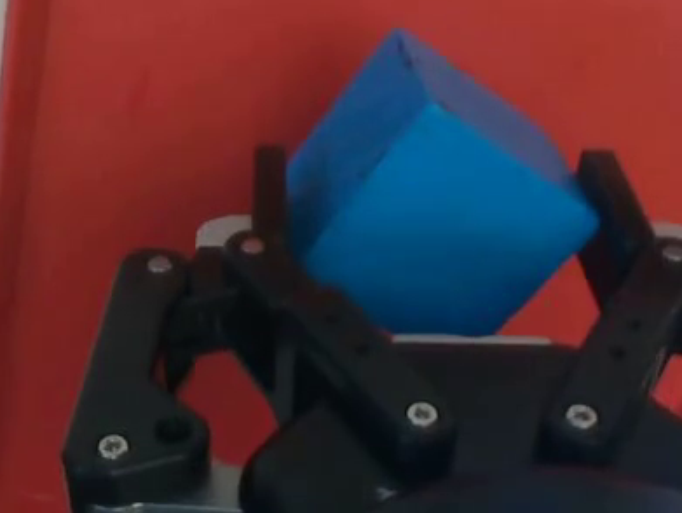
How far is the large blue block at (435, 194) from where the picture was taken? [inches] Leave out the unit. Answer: 7.5
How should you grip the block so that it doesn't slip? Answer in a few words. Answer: squeeze evenly on opposite flat faces
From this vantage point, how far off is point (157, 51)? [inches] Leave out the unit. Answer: 12.2
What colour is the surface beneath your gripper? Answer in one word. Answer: red
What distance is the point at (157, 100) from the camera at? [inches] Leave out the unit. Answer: 12.5
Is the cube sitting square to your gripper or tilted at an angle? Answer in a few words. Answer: tilted at an angle
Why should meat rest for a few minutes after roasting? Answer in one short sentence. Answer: Resting helps the meat keep its juices when it is cut.
